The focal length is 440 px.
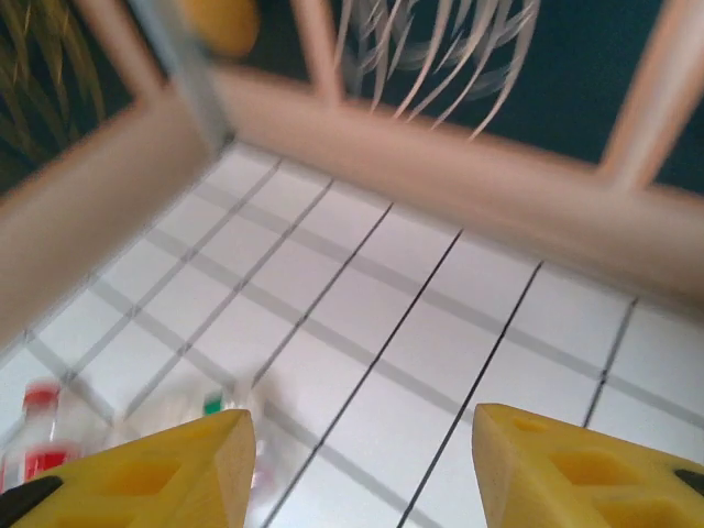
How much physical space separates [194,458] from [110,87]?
2.200 ft

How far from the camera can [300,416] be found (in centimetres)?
43.8

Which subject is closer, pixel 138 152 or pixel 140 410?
pixel 140 410

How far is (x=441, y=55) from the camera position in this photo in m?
0.423

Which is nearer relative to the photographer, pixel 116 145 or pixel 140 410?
pixel 140 410

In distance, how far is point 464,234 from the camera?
0.536 metres

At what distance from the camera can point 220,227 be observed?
610mm

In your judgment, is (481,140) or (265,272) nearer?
(481,140)

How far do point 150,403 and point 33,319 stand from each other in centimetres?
23.4

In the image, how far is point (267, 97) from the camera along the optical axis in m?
0.633

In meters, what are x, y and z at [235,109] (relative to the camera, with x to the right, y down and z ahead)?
(-0.189, -0.260, 0.707)

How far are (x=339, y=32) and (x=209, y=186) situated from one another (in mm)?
309

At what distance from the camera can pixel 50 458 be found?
40.8 centimetres

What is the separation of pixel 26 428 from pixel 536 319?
0.568 meters

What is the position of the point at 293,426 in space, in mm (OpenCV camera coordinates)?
(-58, 157, 433)

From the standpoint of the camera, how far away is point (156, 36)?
610mm

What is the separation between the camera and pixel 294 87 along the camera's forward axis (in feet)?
1.913

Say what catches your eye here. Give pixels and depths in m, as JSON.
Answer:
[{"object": "red-cap bottle", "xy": [39, 439], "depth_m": 0.467}]
